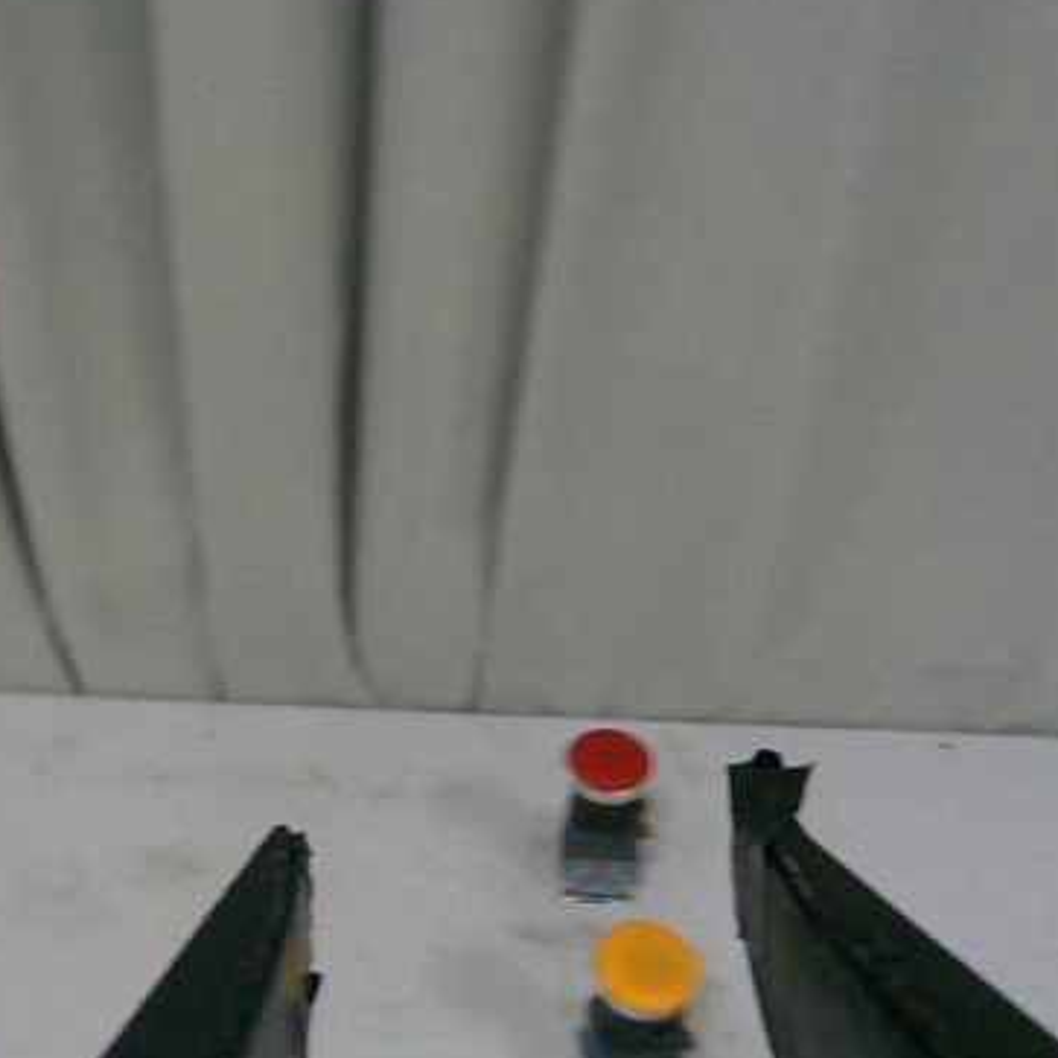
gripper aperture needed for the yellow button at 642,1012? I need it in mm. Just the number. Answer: 37
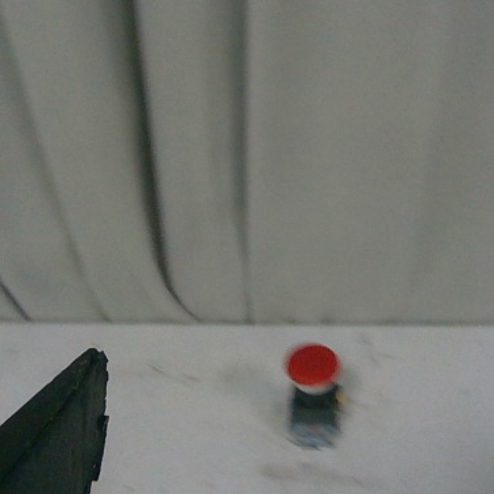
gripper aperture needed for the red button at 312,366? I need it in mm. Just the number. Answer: 37
